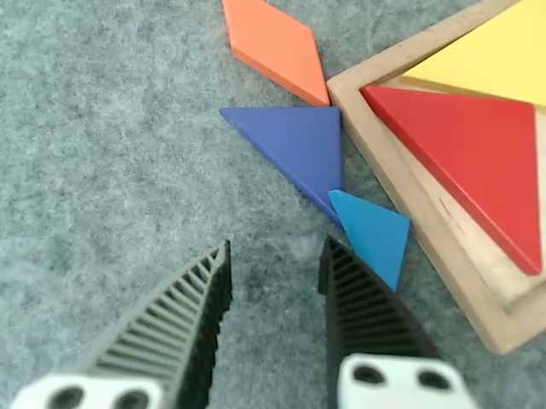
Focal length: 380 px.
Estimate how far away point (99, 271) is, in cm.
14.6
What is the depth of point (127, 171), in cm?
15.4
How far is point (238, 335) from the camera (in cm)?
14.1
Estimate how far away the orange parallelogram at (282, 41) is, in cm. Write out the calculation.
Actual size ≈ 2.7 cm
Endpoints: (262, 74), (296, 20)
Size in the image = √((296 - 262)² + (74 - 20)²) = 64 px
Distance from the camera = focal length × actual size / size in the image = 380 × 2.7 / 64 = 16.0 cm
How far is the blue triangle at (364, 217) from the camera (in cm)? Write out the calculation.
Actual size ≈ 3.4 cm
Endpoints: (336, 190), (403, 256)
Size in the image = √((403 - 336)² + (256 - 190)²) = 94 px
Distance from the camera = focal length × actual size / size in the image = 380 × 3.4 / 94 = 13.7 cm
